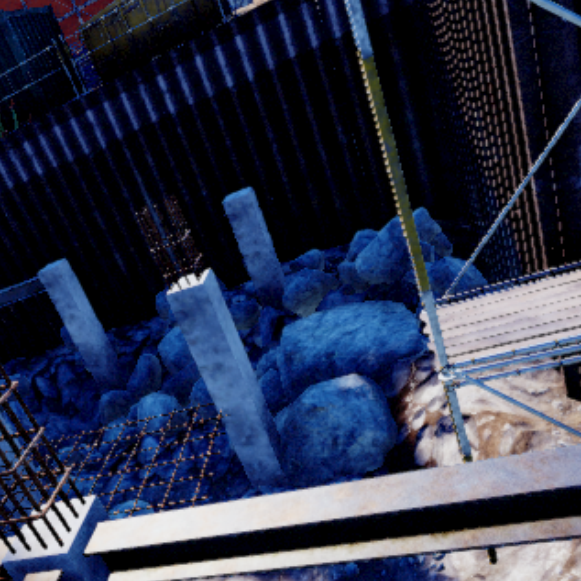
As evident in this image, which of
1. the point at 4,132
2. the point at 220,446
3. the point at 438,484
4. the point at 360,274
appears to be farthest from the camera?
the point at 4,132

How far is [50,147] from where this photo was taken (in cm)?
1518

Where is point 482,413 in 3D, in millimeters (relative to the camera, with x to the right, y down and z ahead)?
(2495, 1717, 8339)

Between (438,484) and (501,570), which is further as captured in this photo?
(501,570)

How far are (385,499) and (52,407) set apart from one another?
1458 centimetres

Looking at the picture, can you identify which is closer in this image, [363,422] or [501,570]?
[501,570]

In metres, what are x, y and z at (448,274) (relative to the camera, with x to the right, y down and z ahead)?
(2.62, -0.17, 11.11)

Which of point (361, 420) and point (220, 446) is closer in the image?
point (361, 420)

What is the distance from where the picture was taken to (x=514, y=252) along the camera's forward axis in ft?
32.0

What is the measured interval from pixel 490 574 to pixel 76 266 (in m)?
13.4

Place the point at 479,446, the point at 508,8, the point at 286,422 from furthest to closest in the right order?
the point at 286,422 > the point at 479,446 > the point at 508,8

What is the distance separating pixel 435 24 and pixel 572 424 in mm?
7576

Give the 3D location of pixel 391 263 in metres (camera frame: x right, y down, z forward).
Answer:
(1.81, -0.41, 12.03)

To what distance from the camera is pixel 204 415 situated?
11.6 m

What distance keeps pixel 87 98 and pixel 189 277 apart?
8.29 metres

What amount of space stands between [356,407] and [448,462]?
1501 millimetres

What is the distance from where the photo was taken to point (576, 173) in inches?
276

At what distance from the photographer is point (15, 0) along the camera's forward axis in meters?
49.0

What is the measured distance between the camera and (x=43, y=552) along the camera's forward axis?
12.3 ft

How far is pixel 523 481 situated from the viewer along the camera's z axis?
3425mm

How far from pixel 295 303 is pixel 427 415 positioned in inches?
173

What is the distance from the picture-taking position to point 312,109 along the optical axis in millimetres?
14640

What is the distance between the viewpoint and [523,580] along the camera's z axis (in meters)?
6.69
